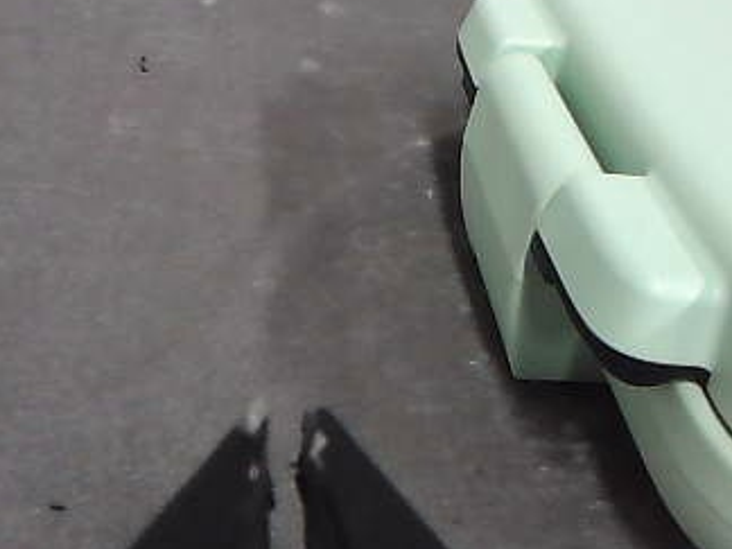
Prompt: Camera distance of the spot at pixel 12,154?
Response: approximately 374 mm

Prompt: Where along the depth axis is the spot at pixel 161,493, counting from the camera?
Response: approximately 262 mm

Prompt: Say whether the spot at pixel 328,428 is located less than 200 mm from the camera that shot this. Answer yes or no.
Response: yes

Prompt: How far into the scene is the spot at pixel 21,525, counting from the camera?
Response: approximately 248 mm

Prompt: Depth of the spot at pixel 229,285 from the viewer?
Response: approximately 333 mm

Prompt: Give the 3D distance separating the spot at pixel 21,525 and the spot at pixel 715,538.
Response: approximately 160 mm

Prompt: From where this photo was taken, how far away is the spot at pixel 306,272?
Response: approximately 344 mm

